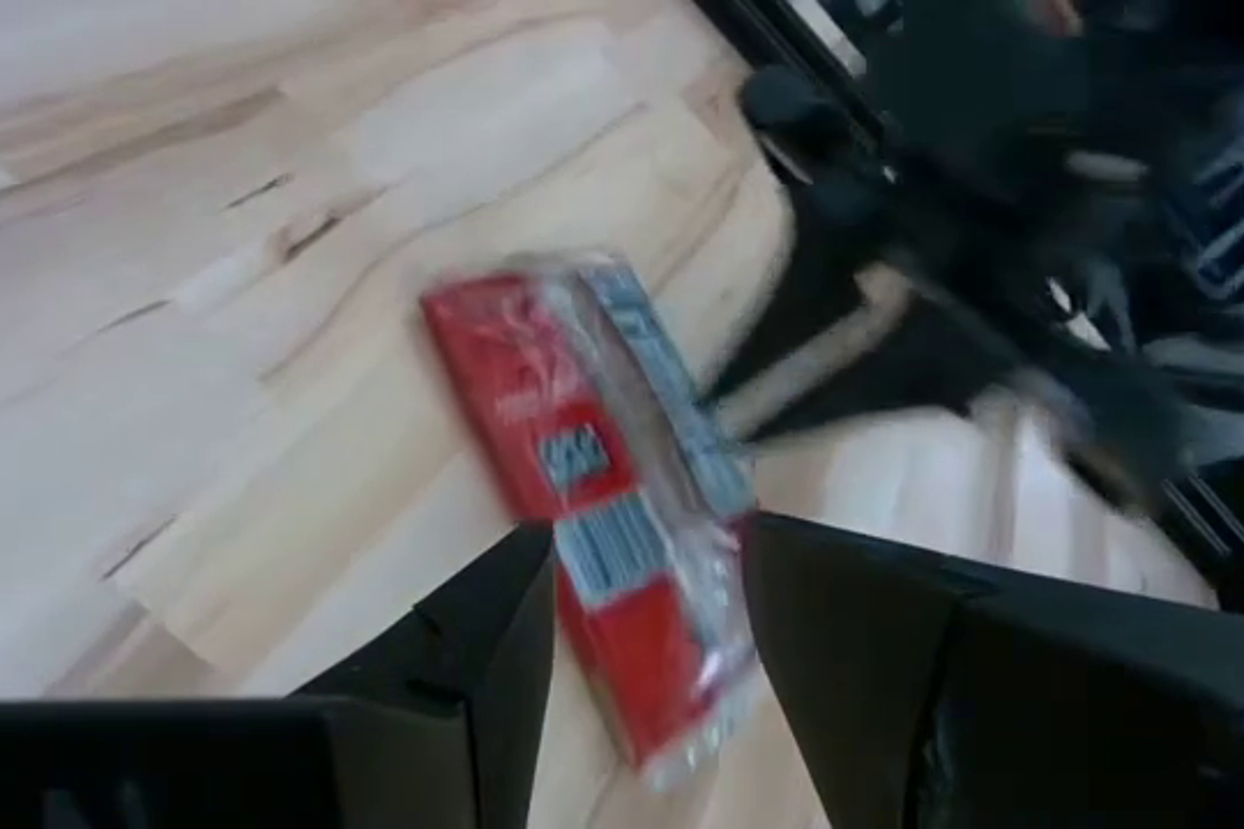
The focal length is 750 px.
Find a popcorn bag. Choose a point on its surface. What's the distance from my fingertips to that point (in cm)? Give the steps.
Where the fingertips would meet: pixel (647, 552), depth ≈ 11.0 cm
Popcorn bag: pixel (604, 445), depth ≈ 25.9 cm
Ahead = object depth − fingertip depth = 25.9 − 11.0 = 14.9 cm
Right of the fingertips ≈ -0.1 cm
Down from the fingertips ≈ -1.1 cm
Distance = √(ahead² + right² + down²) = √(14.9² + (-0.1)² + (-1.1)²) = 14.9 cm
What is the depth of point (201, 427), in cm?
20.0
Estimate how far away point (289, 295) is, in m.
0.23
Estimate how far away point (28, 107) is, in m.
0.21
